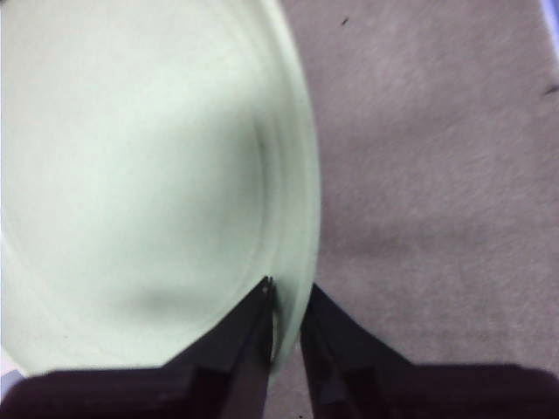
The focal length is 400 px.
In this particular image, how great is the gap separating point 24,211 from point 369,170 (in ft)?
0.76

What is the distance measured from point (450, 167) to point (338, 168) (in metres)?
0.09

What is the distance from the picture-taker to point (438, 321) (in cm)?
29.4

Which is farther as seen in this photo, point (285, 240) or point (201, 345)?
point (285, 240)

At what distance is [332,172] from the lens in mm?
337

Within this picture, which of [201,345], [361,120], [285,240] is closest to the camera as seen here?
[201,345]

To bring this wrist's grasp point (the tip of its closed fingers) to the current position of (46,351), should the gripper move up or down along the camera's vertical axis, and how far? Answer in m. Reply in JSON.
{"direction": "down", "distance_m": 0.038}

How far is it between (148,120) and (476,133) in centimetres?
21.6

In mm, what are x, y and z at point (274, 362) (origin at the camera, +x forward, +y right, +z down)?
(117, -3, 45)

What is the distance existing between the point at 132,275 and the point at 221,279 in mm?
44

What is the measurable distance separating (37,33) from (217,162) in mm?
84

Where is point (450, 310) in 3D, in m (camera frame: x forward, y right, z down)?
(0.289, 0.119, 0.073)

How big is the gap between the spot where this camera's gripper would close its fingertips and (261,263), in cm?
2.1

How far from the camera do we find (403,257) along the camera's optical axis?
306 millimetres

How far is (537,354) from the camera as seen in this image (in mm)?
260

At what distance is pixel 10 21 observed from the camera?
0.15 m

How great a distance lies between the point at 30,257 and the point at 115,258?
4.3cm

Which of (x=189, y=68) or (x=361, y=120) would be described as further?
(x=361, y=120)

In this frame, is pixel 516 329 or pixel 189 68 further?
pixel 516 329

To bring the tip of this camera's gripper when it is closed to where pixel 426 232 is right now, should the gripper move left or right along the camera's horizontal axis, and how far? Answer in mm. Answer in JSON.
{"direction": "right", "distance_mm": 104}

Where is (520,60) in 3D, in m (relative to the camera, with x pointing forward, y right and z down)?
(0.254, 0.149, -0.096)

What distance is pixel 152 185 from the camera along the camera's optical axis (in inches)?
6.52

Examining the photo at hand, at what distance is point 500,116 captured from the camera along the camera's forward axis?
0.861ft

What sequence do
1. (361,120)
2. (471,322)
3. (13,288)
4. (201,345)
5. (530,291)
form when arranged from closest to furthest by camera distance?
(201,345) → (13,288) → (530,291) → (471,322) → (361,120)

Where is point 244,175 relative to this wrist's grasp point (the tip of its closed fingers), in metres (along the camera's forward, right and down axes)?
(0.027, -0.017, -0.041)

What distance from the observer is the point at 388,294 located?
1.031 feet

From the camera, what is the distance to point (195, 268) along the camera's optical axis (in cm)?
16.8
